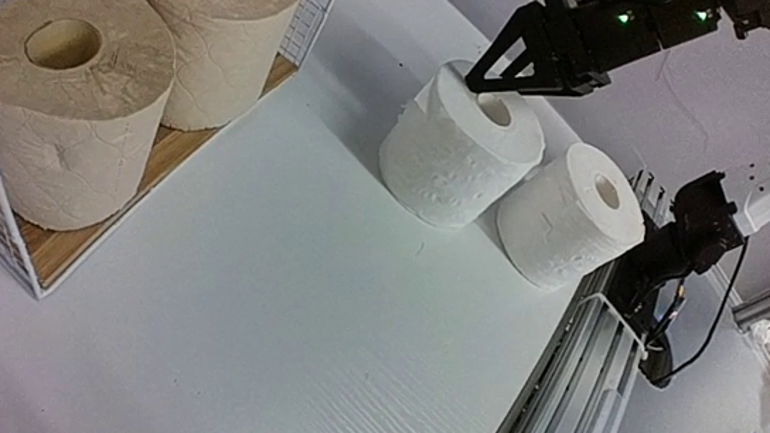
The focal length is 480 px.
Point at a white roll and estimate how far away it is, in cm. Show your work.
Location: (460, 147)
Opposite edges: (409, 102), (506, 191)
Apparent size = sqrt((506 - 409)**2 + (191 - 102)**2) = 132 px
True size ~ 10.7 cm
Distance from the camera = focal length * true size / apparent size = 480 * 10.7 / 132 = 38.9 cm
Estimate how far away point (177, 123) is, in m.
0.32
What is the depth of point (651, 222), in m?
0.60
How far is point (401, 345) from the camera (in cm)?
35.2
